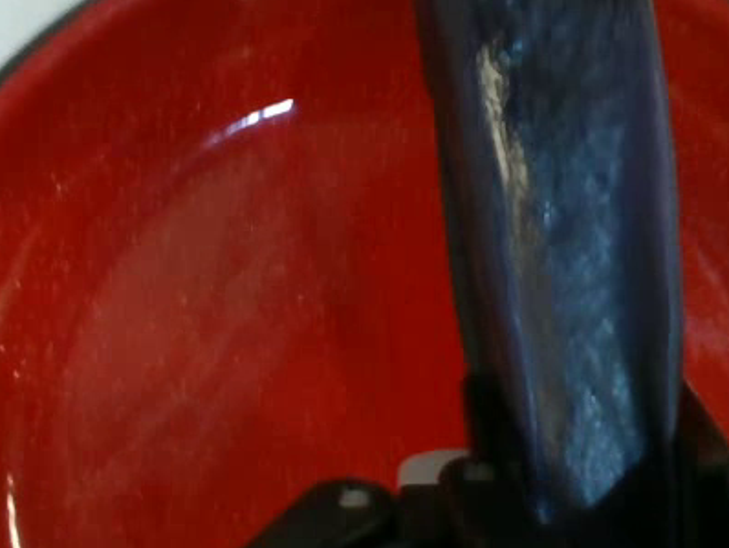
Q: When you look at this picture and think about how far things are from the camera, which would you say is nearer, the spot at 572,427 or the spot at 26,92?
A: spot at 572,427
Q: When you look at this picture and think about how far things are from the camera, which would you say is nearer, the spot at 475,499 or the spot at 114,153?
A: spot at 475,499
Q: Checking: how far is the spot at 270,404 from my camera right now? In cm, please. Number only.
A: 24.9
Q: I'd like the distance from the camera to the spot at 30,98. In cm, please. Number only.
A: 22.8
Q: What's the distance from my viewpoint to the spot at 209,149? In cm, please. Number only.
A: 25.5
Q: How far does the spot at 475,499 sit from the spot at 270,404? In cm, please. Number only.
A: 12.8
